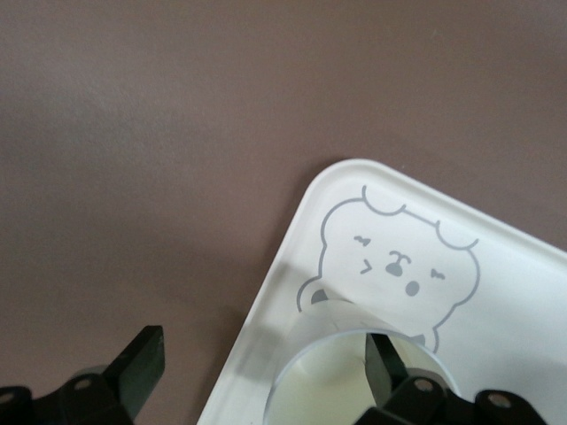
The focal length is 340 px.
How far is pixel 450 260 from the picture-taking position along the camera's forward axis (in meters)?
0.207

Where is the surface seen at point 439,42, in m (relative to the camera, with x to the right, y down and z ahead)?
(0.092, -0.104, 0.204)

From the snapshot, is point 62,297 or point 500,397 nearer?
point 500,397

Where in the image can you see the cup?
(311, 336)

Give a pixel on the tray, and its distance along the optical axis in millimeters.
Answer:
(523, 292), 209 millimeters

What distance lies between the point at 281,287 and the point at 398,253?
73mm

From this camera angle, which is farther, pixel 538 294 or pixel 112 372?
pixel 538 294

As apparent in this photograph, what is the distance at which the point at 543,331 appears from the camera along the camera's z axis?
0.210 metres

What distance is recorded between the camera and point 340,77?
0.205 m

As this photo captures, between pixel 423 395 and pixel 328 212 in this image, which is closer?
pixel 423 395

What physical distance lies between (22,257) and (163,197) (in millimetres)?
96

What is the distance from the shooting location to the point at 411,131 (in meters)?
0.207

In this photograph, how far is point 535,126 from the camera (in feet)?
0.679

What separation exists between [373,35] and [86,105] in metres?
0.178

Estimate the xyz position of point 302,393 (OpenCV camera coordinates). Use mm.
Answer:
(9, 100, 194)

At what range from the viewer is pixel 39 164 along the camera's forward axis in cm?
20.7

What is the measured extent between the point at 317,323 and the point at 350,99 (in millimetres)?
131

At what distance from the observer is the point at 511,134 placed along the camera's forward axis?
20.7 cm

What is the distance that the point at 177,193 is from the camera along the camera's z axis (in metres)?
0.209
